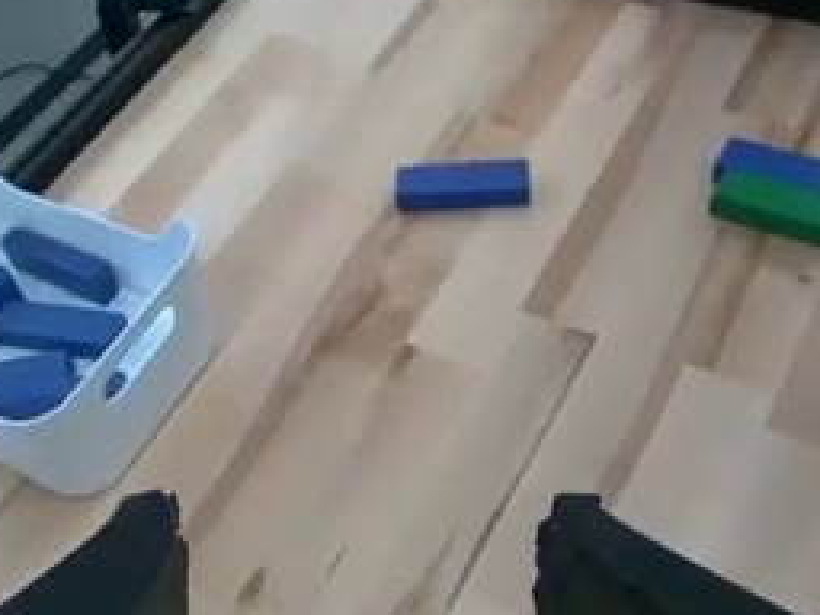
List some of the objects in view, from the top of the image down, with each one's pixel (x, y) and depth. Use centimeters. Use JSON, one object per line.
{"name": "blue block", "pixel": [469, 184], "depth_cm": 58.6}
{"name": "blue block", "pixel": [88, 277], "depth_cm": 58.4}

